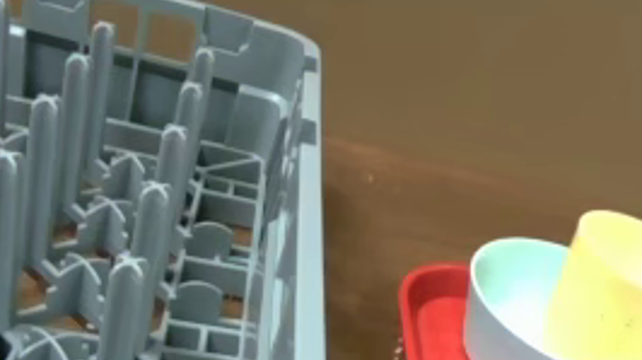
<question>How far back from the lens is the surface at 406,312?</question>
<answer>414 mm.</answer>
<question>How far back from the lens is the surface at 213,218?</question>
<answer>468 mm.</answer>
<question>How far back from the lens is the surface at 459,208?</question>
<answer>576 mm.</answer>
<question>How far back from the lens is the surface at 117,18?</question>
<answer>494 mm.</answer>
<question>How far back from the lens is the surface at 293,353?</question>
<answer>233 mm.</answer>
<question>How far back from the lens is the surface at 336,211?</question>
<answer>525 mm.</answer>
